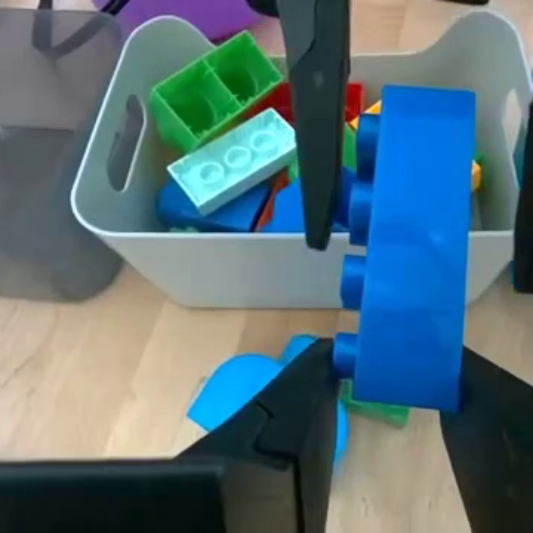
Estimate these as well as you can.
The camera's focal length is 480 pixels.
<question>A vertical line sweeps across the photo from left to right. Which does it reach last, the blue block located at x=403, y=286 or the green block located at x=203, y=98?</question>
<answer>the blue block</answer>
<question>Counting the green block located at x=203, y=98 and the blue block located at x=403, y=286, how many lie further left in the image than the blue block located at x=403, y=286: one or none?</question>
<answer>one</answer>
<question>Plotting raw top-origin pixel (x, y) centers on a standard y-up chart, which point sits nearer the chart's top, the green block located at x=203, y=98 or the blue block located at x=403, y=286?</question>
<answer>the blue block</answer>
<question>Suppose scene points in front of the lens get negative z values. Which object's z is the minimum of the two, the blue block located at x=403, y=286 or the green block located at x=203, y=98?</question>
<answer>the green block</answer>
